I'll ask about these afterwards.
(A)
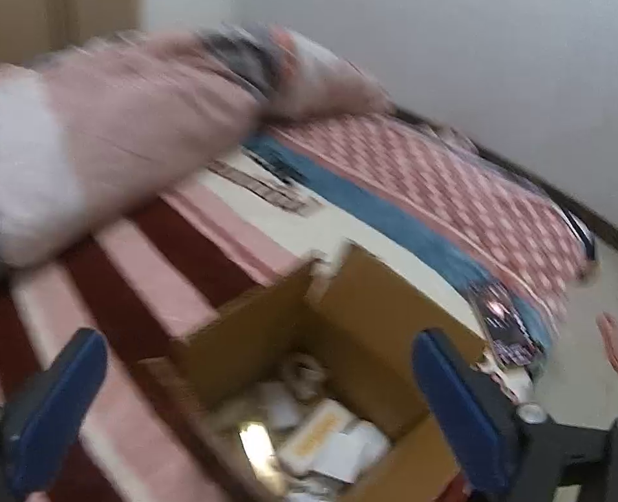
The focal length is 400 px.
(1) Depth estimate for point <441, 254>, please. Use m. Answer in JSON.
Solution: {"answer_m": 0.597}
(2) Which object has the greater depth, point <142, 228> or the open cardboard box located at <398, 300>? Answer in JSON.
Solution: {"answer": "point <142, 228>"}
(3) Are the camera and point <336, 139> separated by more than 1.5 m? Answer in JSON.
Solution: {"answer": false}
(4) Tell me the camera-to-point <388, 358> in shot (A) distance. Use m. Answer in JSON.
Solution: {"answer_m": 0.325}
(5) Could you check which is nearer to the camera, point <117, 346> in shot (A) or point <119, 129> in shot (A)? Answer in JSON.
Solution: {"answer": "point <117, 346> in shot (A)"}
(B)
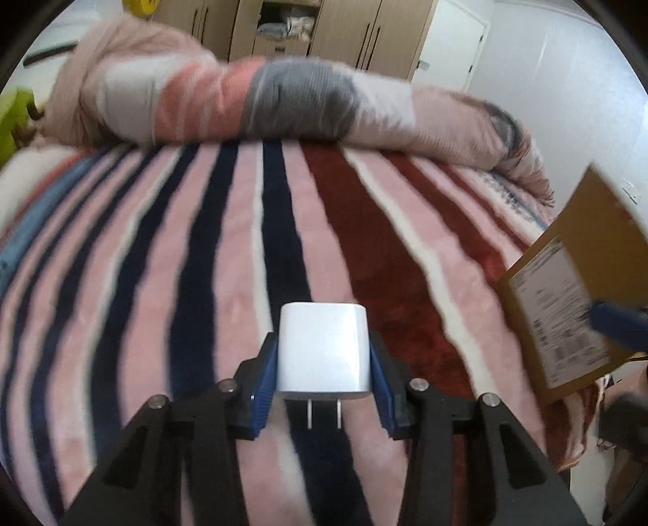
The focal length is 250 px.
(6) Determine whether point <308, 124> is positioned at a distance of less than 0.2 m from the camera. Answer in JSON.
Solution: {"answer": false}
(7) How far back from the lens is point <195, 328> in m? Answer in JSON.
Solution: {"answer_m": 0.149}
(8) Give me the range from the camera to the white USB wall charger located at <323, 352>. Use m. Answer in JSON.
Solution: {"answer_m": 0.103}
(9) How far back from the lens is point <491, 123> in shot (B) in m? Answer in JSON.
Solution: {"answer_m": 0.514}
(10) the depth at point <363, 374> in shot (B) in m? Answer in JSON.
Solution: {"answer_m": 0.099}
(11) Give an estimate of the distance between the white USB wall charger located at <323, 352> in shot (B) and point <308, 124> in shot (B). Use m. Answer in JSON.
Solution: {"answer_m": 0.402}
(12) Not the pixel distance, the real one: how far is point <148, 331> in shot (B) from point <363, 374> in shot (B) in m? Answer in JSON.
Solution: {"answer_m": 0.143}
